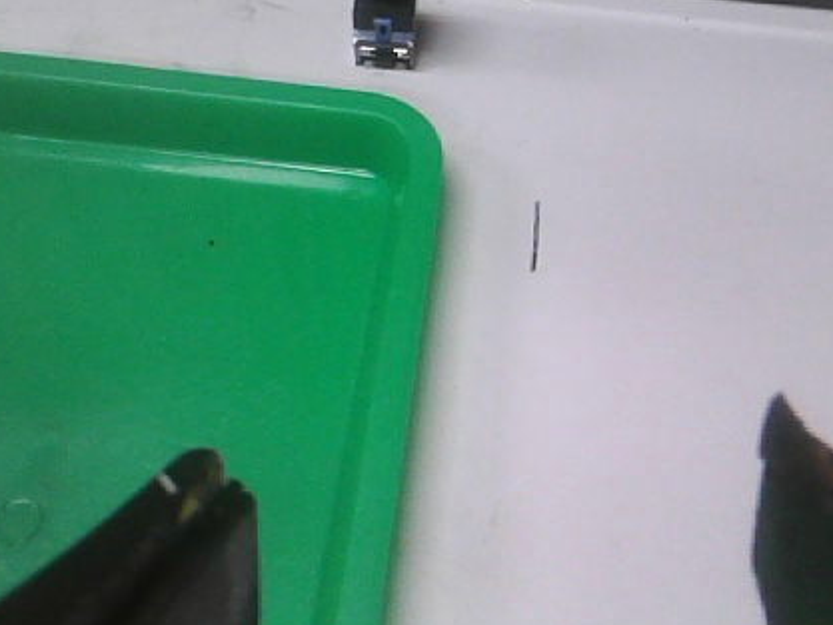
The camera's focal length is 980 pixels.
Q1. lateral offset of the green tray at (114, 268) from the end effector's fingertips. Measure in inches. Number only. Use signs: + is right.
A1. -6

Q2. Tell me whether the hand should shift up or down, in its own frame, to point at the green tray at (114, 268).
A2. down

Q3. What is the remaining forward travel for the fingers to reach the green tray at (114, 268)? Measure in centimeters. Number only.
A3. 28

